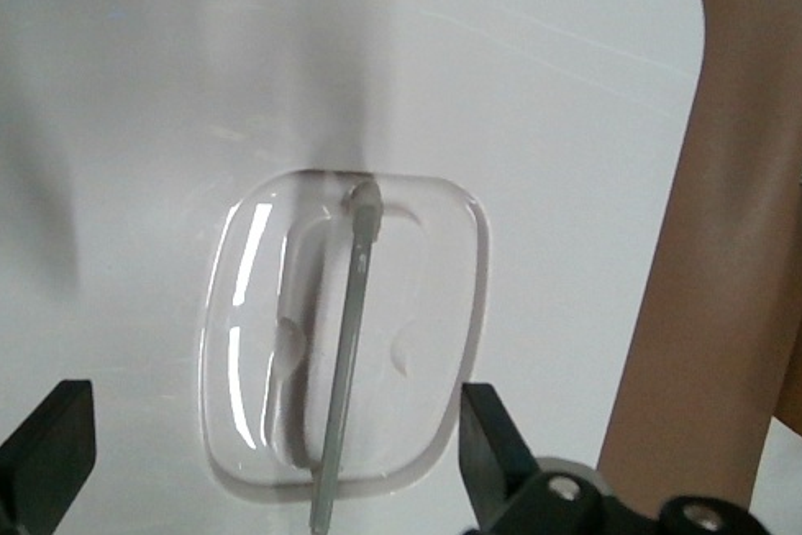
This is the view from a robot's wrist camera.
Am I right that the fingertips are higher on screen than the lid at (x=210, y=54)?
no

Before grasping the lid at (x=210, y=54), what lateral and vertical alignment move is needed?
left 20 mm / up 95 mm

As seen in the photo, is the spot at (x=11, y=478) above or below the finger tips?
below

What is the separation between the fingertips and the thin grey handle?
72 mm

